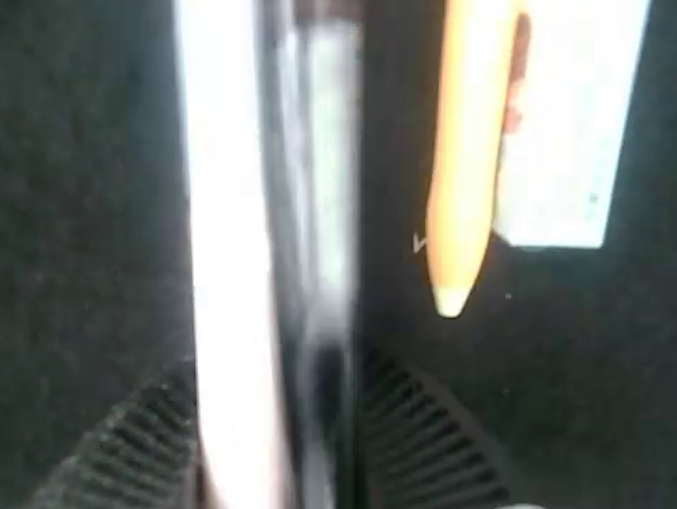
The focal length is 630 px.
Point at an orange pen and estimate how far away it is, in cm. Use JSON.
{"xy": [474, 110], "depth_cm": 10.6}
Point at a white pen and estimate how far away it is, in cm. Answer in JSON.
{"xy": [222, 208], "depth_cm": 9.0}
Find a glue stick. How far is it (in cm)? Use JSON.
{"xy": [578, 84], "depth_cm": 10.7}
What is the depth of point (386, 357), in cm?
11.4
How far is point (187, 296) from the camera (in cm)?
11.9
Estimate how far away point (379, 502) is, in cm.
8.6
